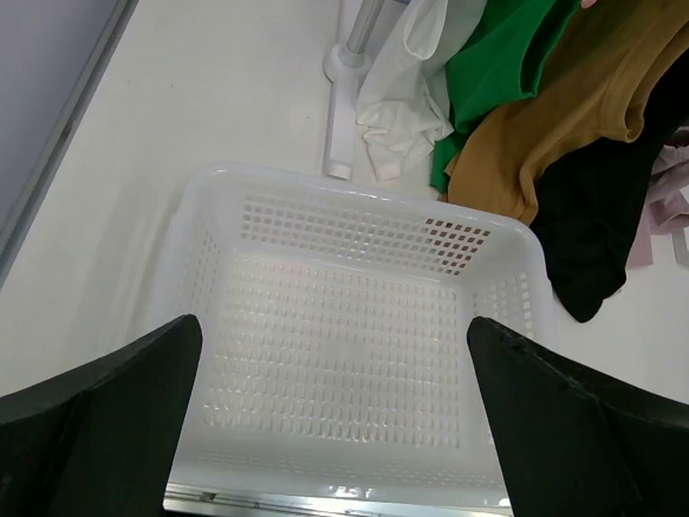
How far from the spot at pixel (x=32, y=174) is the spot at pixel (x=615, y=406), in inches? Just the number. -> 24.0
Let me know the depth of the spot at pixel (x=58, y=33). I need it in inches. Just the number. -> 20.4
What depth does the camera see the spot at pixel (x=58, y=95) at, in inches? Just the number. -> 21.4
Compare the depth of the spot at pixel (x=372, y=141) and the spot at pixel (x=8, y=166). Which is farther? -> spot at pixel (x=372, y=141)
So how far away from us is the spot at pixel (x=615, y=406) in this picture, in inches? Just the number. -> 2.9
